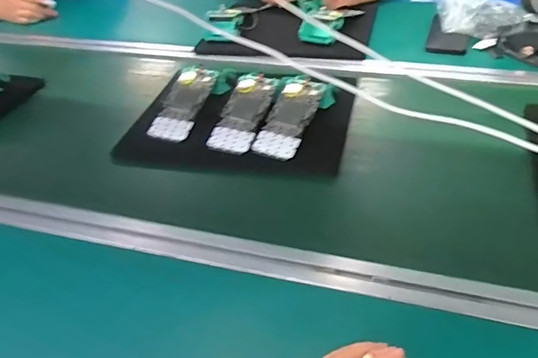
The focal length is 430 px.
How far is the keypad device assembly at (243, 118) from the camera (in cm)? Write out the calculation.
Edges: (262, 74), (225, 152)
Actual span ≈ 13.3 cm
Apparent span = √((262 − 225)² + (152 − 74)²) = 86 px
Distance from the camera = focal length × actual span / apparent span = 430 × 13.3 / 86 = 66.5 cm
